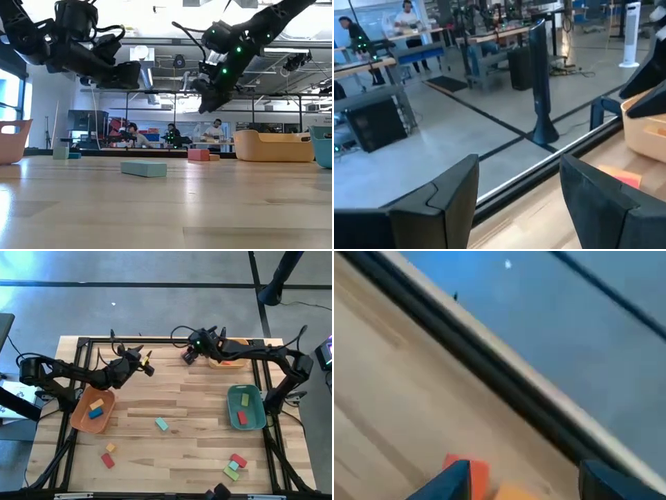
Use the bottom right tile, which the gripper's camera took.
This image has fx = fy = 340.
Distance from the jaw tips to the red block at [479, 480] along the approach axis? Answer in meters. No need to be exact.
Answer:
0.09 meters
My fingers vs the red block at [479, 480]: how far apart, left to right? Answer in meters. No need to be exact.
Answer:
left by 0.02 meters
